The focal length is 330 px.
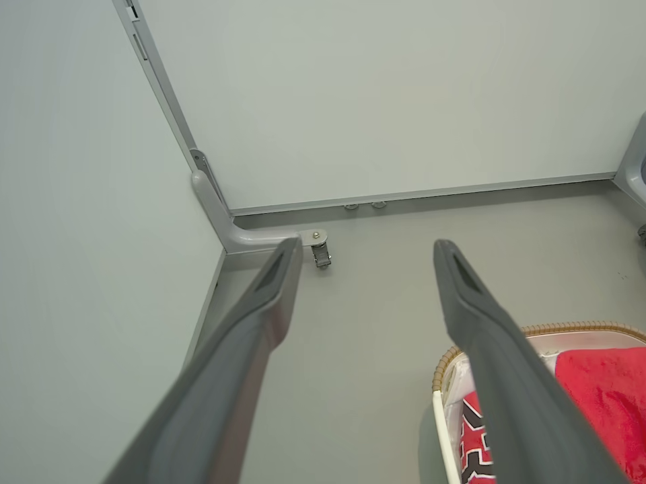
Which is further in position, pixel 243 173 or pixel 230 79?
pixel 243 173

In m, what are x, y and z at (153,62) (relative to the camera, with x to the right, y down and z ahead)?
(-0.279, -0.298, 0.554)

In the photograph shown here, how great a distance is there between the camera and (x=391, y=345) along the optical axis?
56.9 cm

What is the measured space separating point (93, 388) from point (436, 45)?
672 millimetres

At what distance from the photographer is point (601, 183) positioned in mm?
774

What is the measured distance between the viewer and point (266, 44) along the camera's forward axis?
0.546m

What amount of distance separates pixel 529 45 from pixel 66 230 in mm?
723

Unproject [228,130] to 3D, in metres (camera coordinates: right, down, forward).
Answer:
(-0.182, -0.218, 0.652)

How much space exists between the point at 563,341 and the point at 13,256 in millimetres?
579

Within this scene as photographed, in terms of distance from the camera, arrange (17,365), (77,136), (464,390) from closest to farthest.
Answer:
(17,365) → (77,136) → (464,390)

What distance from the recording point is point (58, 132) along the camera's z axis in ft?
1.063

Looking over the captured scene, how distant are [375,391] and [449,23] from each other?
0.616 meters

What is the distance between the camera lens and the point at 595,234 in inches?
26.15

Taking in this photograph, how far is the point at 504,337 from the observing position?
0.221 ft

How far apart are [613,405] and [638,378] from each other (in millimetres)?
39

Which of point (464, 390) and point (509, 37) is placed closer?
point (464, 390)

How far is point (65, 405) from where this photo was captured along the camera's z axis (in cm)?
30.9

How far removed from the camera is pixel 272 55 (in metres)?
0.557

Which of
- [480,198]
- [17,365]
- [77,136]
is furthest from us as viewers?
[480,198]

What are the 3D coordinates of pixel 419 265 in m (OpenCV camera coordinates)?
(0.207, 0.049, 0.685)

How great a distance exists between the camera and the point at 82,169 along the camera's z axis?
1.152 feet

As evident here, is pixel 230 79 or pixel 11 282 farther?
pixel 230 79

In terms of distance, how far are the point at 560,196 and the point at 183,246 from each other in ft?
2.825
